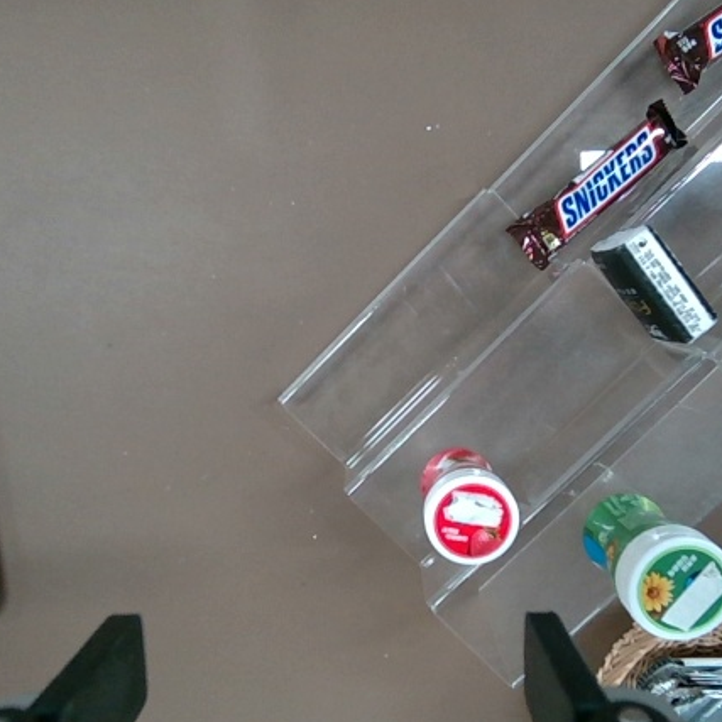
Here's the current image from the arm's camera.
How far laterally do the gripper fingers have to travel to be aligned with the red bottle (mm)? It comes to 62mm right.
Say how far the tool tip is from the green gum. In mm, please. Close to 221mm.
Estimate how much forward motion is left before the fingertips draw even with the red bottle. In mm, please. 218mm in the pointing direction.
